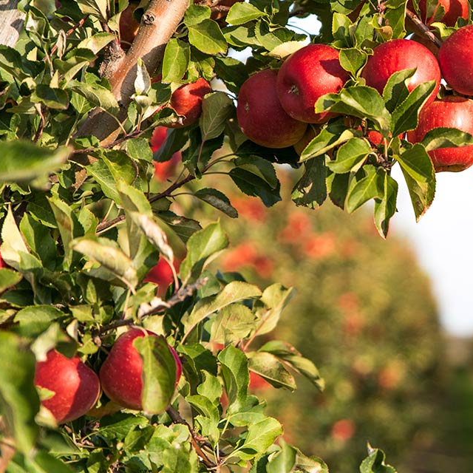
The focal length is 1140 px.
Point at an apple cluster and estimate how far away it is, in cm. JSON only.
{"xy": [457, 106], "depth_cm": 111.5}
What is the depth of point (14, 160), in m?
0.814
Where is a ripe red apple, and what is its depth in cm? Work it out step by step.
Position in the image: (128, 369)
Edges: (118, 403), (140, 327)
Span in pixels = sqrt((140 - 118)^2 + (403 - 327)^2) = 79 px
Real span: about 7.0 cm
Distance from the camera = focal length * real span / span in pixels = 1140 * 7.0 / 79 = 101.0 cm
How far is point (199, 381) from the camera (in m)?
1.115
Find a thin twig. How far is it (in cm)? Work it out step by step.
Position in the image: (155, 306)
Edges: (94, 334), (207, 282)
Span in pixels = sqrt((207 - 94)^2 + (334 - 282)^2) = 124 px
Real span: about 10.5 cm
Distance from the camera = focal length * real span / span in pixels = 1140 * 10.5 / 124 = 96.5 cm
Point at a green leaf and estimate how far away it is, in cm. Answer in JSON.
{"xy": [9, 380], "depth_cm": 80.3}
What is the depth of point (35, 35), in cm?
108.3
